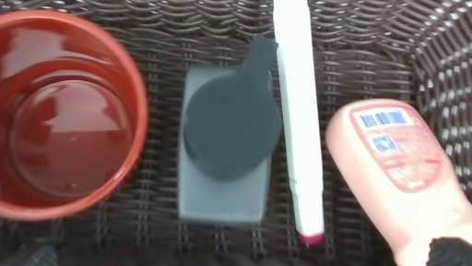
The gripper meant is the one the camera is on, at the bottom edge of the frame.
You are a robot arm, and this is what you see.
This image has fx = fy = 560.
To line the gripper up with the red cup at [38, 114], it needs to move 103 millimetres to the left.
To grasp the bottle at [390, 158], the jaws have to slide right.
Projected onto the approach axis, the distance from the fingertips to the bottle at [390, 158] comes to 123 millimetres.
